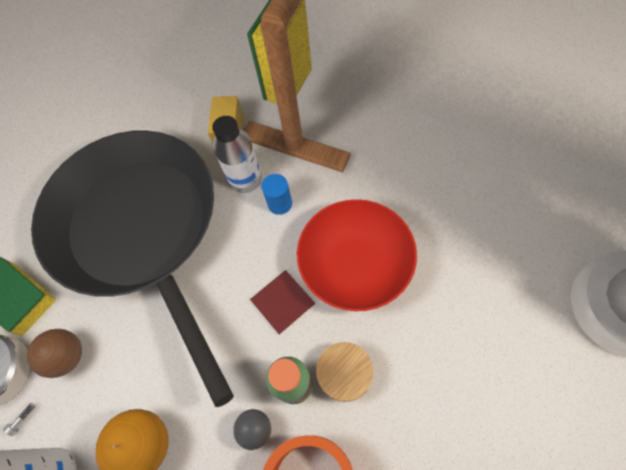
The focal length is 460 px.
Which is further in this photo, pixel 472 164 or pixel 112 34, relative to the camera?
pixel 112 34

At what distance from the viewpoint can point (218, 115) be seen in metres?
0.64

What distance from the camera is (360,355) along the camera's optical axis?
513mm

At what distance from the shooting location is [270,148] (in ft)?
2.17

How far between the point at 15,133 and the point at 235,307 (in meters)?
0.46

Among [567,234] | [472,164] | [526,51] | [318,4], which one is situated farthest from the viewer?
[318,4]

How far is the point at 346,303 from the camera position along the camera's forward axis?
0.55m

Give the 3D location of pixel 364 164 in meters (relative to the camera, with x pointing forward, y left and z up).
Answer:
(0.643, -0.072, 0.100)

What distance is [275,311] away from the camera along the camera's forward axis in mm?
564

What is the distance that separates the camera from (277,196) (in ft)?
1.88

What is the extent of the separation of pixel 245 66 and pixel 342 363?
49.0cm

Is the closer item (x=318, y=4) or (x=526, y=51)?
(x=526, y=51)

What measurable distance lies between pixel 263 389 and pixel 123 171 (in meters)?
0.37

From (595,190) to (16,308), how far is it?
75.4cm

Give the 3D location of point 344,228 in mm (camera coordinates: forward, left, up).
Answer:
(596, -41, 8)

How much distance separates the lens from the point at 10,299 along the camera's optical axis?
1.857 ft

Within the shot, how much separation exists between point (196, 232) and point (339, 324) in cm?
22.8

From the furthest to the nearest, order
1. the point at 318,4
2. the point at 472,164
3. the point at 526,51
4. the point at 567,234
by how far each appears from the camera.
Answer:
the point at 318,4 > the point at 526,51 > the point at 472,164 > the point at 567,234

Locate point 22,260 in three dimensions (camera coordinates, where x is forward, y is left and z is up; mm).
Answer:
(619, 394, -35)

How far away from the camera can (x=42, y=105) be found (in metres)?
0.73

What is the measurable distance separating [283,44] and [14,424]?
1.711 feet

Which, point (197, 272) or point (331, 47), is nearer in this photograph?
point (197, 272)

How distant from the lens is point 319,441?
0.46 m
